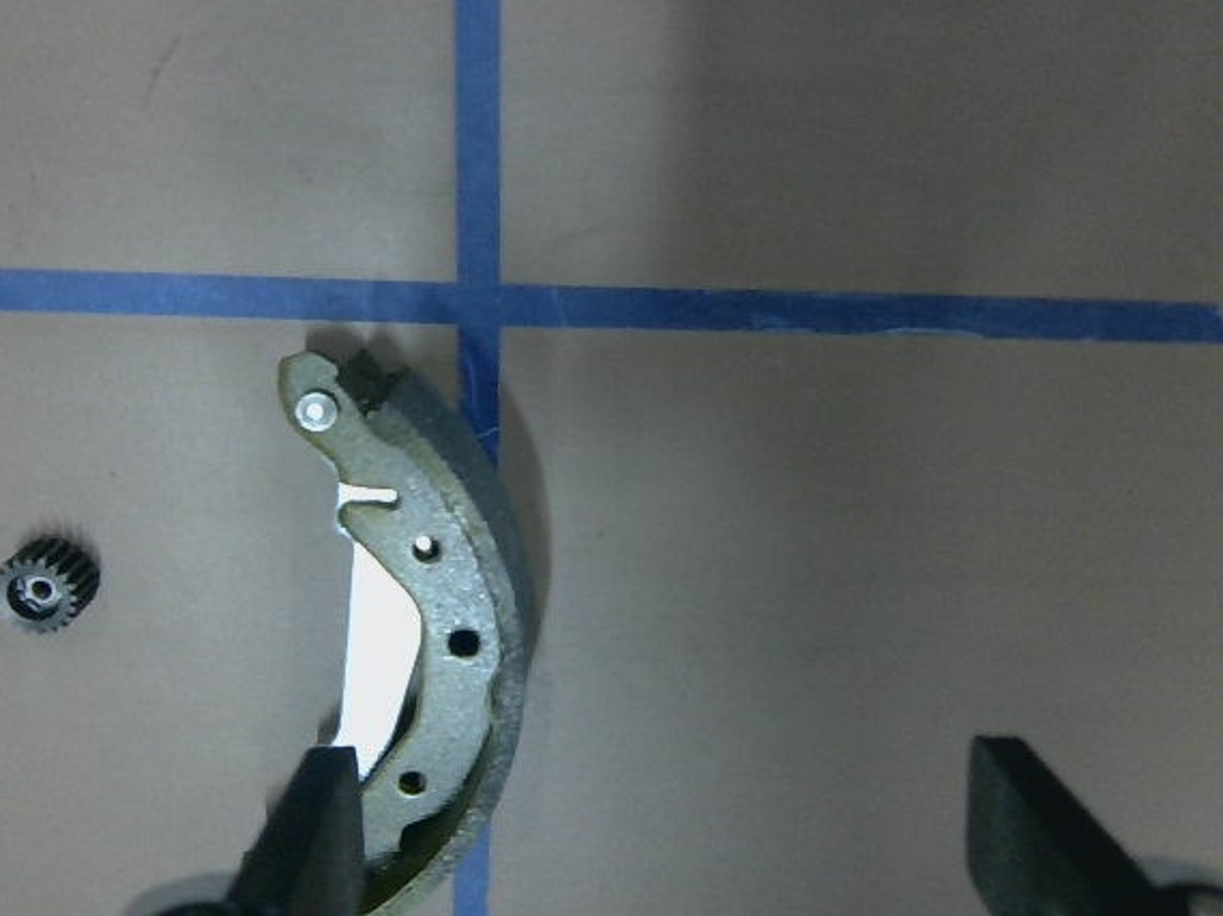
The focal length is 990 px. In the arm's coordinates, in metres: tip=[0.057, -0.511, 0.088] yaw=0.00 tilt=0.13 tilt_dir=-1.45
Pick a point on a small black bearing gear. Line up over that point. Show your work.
Small black bearing gear: pixel (48, 582)
Where the gripper would land: (626, 541)
Error right in the picture ≈ -0.143 m
Error up in the picture ≈ -0.005 m
Picture right, in the arm's axes = (cos(yaw), sin(yaw)) = (cos(0.00), sin(0.00)) = (1.000, 0.000)
Picture up, in the arm's axes = (-sin(yaw), cos(yaw)) = (0.000, 1.000)
Move = error right × picture right + error up × picture up = -0.143 × (1.000, 0.000) + (-0.005) × (0.000, 1.000) = (-0.143, -0.005) m
New position = tip + move = (0.057, -0.511) + (-0.143, -0.005) = (-0.086, -0.516) m
Distance to move = √((-0.143)² + (-0.005)²) = 0.143 m
Already lined up (within 0.02 m)? 0.143 ≥ 0.02, so no
